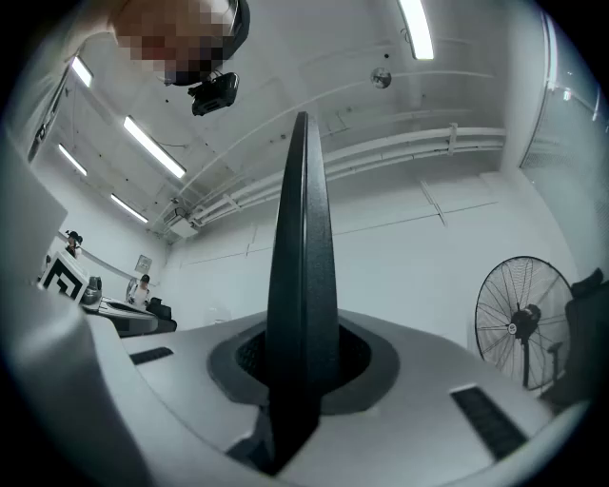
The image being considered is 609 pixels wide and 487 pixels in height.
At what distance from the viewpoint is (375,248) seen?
118.5 centimetres

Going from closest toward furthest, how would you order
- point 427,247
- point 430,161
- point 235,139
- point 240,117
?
point 427,247 → point 430,161 → point 240,117 → point 235,139

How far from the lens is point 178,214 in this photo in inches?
100.54

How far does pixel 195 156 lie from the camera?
208.6cm

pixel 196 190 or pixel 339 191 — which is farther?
pixel 196 190

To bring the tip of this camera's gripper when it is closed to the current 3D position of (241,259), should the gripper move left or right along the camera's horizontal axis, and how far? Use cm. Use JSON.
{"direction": "left", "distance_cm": 92.9}

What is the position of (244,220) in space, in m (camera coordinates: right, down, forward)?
(-1.092, -0.376, 2.450)

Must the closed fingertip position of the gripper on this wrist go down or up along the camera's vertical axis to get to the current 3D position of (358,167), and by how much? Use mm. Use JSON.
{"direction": "up", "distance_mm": 787}

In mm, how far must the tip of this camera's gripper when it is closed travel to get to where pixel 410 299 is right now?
1166

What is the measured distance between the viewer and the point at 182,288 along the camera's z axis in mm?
2638

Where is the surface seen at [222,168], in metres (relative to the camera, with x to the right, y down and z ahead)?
(-1.603, -1.402, 2.389)

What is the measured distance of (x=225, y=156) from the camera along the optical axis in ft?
7.061

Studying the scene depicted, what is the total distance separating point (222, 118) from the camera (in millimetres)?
1611

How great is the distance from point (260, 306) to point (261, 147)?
2.363 metres

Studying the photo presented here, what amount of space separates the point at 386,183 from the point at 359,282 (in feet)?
3.753

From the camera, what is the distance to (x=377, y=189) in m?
1.449

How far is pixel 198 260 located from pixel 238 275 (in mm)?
1635

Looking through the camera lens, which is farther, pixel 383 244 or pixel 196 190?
pixel 196 190

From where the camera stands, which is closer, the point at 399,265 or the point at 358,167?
the point at 399,265

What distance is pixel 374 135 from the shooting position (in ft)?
4.813

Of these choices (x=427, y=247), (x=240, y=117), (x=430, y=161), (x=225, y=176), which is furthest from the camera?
(x=225, y=176)

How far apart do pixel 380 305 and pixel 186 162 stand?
3.751m

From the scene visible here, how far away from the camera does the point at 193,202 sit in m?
2.993

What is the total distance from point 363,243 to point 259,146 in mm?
2193

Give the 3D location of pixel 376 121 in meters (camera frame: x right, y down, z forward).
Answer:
(0.873, -1.472, 1.351)

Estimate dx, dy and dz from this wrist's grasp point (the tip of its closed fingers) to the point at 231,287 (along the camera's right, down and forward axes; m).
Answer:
(-1.019, 0.600, 1.728)

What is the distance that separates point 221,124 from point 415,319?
3.292 metres
